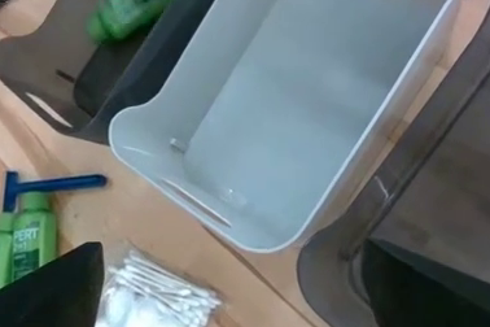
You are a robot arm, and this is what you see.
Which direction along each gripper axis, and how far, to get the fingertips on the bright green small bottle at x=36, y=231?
Left: 149 millimeters, down: 97 millimeters, forward: 222 millimeters.
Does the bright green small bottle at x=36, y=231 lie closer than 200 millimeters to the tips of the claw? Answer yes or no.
No.
